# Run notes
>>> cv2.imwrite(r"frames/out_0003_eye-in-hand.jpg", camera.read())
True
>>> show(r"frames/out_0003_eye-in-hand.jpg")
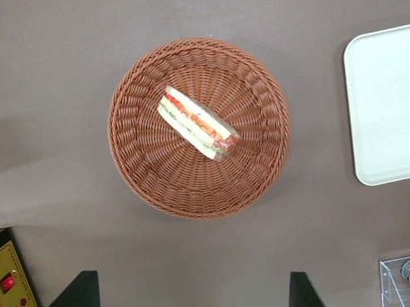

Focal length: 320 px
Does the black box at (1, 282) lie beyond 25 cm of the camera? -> Yep
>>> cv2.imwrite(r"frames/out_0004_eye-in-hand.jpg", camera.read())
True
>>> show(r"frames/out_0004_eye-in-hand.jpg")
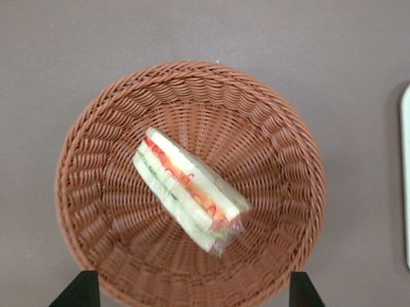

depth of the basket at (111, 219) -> Approx. 40.1 cm
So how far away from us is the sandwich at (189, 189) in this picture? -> Approx. 30.3 cm
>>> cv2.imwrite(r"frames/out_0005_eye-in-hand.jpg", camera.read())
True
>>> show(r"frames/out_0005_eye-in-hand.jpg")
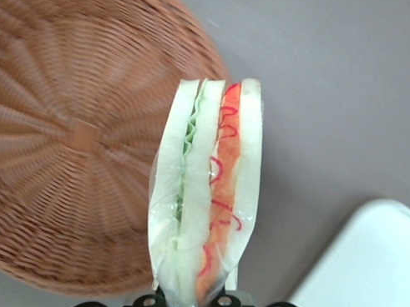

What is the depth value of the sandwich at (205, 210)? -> Approx. 13.4 cm
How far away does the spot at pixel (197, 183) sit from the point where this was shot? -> Approx. 13.8 cm
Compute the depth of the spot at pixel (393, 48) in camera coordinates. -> Approx. 28.4 cm
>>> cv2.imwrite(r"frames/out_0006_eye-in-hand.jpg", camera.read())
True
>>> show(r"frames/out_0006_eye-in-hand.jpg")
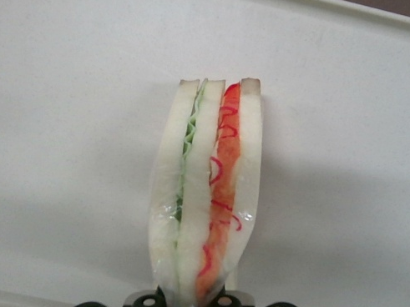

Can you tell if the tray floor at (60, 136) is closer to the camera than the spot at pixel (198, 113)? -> Nope
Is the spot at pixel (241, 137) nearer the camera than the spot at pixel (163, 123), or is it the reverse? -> The spot at pixel (241, 137)
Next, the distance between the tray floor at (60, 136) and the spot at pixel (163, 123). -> Approx. 7.1 cm
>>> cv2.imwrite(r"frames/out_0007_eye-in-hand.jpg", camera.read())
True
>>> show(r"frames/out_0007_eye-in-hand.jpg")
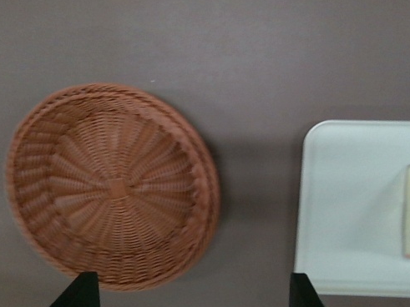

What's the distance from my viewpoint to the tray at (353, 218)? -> Approx. 45.8 cm
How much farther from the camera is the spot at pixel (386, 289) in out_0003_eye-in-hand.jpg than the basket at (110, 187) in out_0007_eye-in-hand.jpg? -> 14.9 cm
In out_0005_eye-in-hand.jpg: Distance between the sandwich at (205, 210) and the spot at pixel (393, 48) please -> Approx. 25.4 cm
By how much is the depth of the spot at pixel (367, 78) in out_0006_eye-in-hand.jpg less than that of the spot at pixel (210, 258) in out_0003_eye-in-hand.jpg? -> 42.2 cm
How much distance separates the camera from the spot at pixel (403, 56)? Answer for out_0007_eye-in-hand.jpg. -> Approx. 41.3 cm
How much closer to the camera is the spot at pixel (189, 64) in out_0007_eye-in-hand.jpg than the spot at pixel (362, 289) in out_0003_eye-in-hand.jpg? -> 19.1 cm
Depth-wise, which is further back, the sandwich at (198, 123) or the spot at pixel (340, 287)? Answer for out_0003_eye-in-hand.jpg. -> The spot at pixel (340, 287)
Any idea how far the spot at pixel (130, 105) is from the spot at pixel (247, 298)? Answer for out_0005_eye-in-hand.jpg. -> Approx. 23.2 cm
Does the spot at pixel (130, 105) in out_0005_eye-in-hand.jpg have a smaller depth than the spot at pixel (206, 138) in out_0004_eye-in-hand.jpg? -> Yep
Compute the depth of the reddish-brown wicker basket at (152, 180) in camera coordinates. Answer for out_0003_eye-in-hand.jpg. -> Approx. 57.3 cm
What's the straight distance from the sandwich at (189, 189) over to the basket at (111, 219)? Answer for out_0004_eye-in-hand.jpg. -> Approx. 14.9 cm
